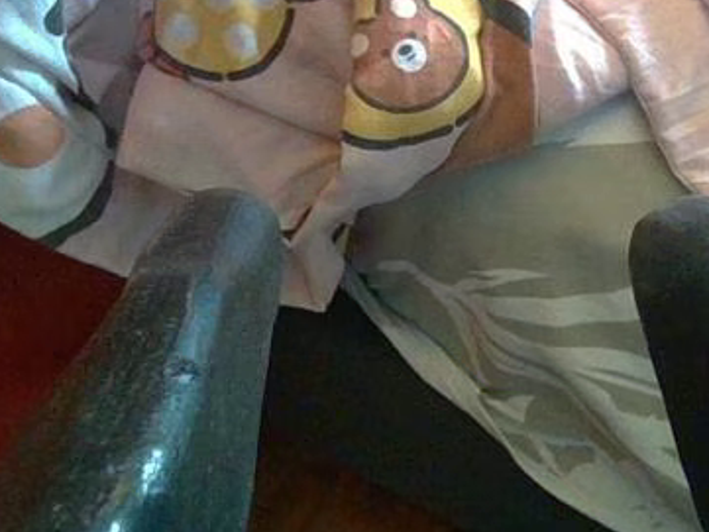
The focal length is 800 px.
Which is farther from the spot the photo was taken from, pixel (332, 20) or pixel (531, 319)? pixel (531, 319)
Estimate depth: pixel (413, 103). 29.1 centimeters
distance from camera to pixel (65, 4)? 34.6 centimeters
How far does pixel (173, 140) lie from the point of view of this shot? 33.3 centimeters
